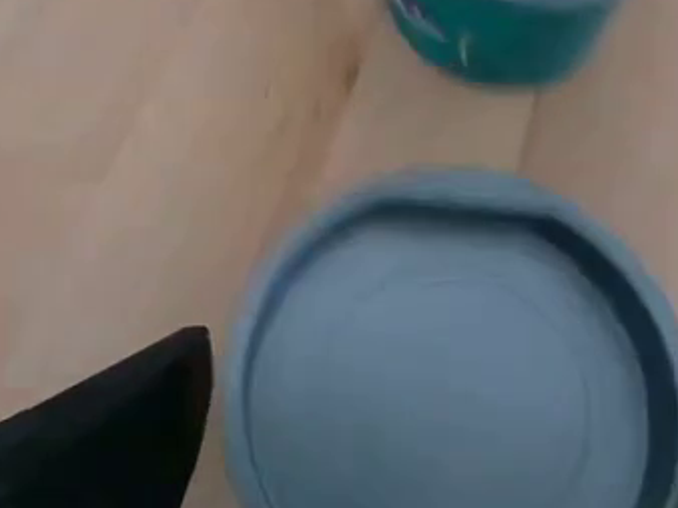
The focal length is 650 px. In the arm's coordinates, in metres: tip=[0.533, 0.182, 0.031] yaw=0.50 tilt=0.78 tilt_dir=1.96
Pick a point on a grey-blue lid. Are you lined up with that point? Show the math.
Grey-blue lid: at (460, 380)
Going straight down, the gripper lands at: (442, 349)
Gap right in the picture ≈ 0.000 m
Gap up in the picture ≈ -0.009 m
Picture right, in the arm's axes = (cos(yaw), sin(yaw)) = (cos(0.50), sin(0.50)) = (0.878, 0.479)
Picture up, in the arm's axes = (-sin(yaw), cos(yaw)) = (-0.479, 0.878)
Move = gap right * picture right + gap up * picture up = 0.000 * (0.878, 0.479) + (-0.009) * (-0.479, 0.878) = (0.004, -0.008) m
Goal = tip + move = (0.533, 0.182) + (0.004, -0.008) = (0.537, 0.174) m
Distance to move = sqrt(0.004^2 + (-0.008)^2) = 0.009 m
Lined up (within 0.02 m)? 0.009 < 0.02, so yes
